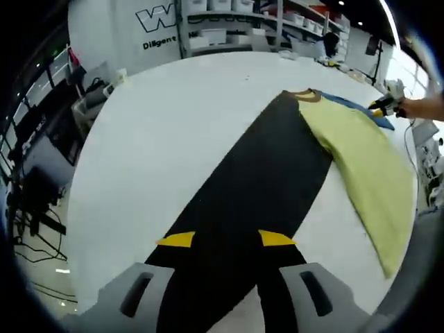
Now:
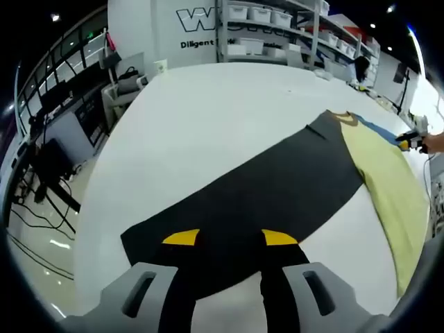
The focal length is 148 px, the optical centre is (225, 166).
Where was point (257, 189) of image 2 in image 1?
[202, 191]
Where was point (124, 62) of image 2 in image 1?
[89, 74]
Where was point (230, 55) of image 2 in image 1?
[194, 49]
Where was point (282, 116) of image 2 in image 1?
[235, 107]
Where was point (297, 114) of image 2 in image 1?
[252, 101]
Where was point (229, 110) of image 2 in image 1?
[180, 111]
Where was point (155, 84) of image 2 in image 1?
[118, 94]
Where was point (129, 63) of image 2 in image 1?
[94, 74]
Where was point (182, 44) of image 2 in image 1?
[145, 45]
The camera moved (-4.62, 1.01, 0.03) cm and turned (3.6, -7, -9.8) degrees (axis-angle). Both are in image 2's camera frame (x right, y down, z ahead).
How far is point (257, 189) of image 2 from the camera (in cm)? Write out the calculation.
Match in image 1: (202, 191)
Lens distortion: small
Corrected for the turn = (202, 191) rotated by (-3.6, 7, 9.8) degrees = (215, 197)
Shift in x = 215 - 257 = -42 px
Pixels from centre = 215 - 225 = -10 px
Depth = (focal length * move right - pixels from centre * move ahead) / shift = (148 * (-4.62) - (-10) * 0.03) / (-42) = (-683.76 - (-0.3)) / (-42) = -683.46 / (-42) = 16.3 cm
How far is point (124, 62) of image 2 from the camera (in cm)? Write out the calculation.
Match in image 1: (89, 74)
Lens distortion: too large to triangulate
Estimated depth ~ 129.4 cm
